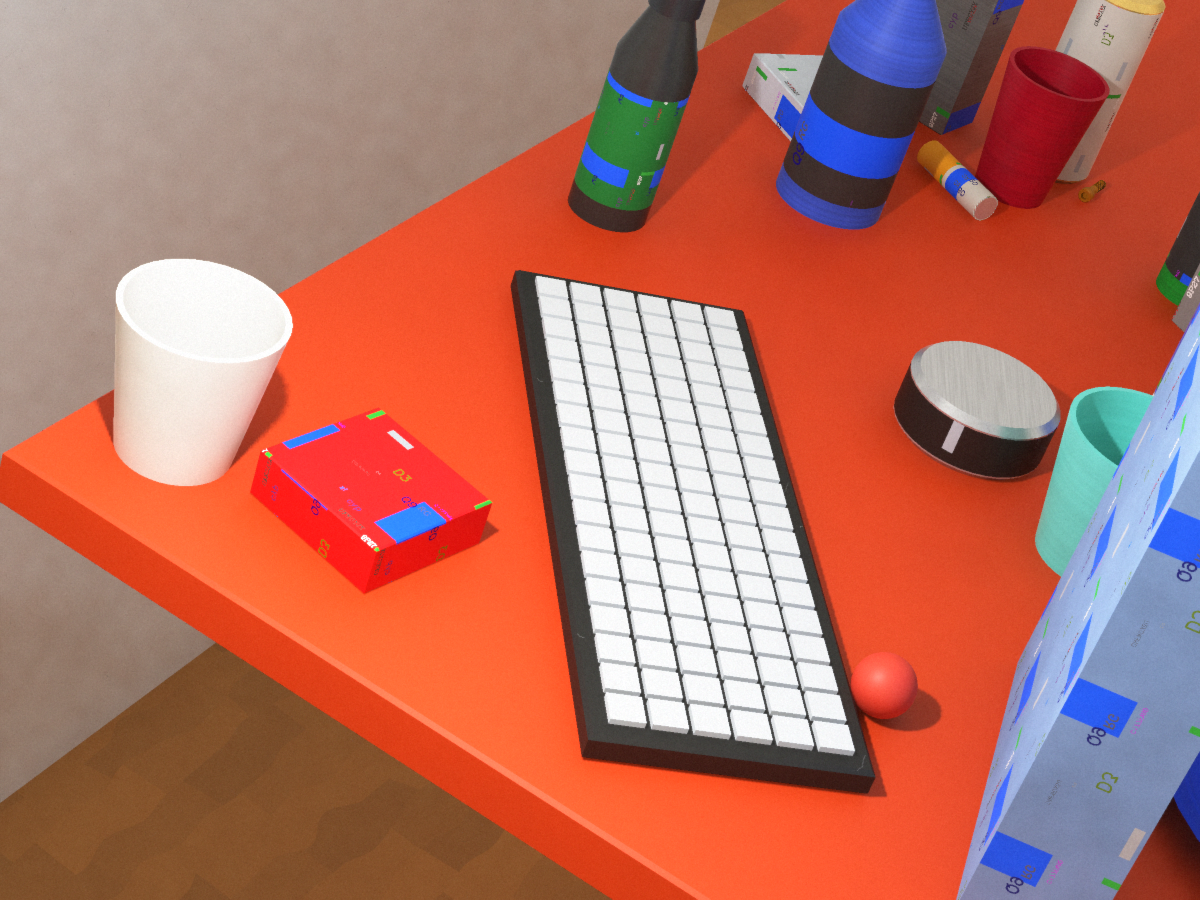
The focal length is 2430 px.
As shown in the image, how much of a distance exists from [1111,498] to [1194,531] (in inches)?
7.14

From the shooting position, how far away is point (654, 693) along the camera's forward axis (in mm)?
1044

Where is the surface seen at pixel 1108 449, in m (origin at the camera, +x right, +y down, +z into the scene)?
(0.263, 0.000, 1.258)

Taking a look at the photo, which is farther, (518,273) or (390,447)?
(518,273)

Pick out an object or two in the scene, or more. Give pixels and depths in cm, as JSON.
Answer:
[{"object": "cup", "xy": [183, 393], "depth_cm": 105.2}, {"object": "bottle", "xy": [637, 117], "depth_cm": 134.3}]

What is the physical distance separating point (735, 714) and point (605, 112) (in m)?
0.433

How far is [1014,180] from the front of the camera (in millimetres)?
1543

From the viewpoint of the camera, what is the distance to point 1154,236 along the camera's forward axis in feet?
5.182

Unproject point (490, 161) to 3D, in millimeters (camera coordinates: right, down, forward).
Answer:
(-105, -277, 2331)

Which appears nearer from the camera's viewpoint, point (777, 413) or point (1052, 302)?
point (777, 413)

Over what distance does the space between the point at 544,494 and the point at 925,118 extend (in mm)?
569

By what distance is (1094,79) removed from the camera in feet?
5.060

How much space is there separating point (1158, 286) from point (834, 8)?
347 mm

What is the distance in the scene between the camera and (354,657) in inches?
40.71

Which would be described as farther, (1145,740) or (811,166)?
(811,166)

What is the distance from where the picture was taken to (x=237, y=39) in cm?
178.8

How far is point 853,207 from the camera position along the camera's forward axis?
1.458 meters

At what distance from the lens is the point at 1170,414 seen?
39.10 inches
